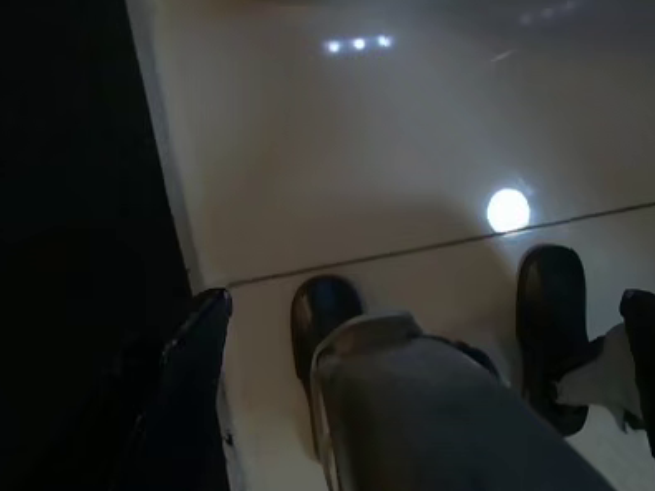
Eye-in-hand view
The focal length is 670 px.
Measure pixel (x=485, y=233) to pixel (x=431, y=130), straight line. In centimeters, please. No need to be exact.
11 cm

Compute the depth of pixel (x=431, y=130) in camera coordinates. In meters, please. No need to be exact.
0.60 m

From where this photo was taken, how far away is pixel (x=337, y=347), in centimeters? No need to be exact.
34 cm

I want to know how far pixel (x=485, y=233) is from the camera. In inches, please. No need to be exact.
24 in

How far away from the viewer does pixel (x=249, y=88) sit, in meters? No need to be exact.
0.58 m

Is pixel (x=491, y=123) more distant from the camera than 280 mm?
yes

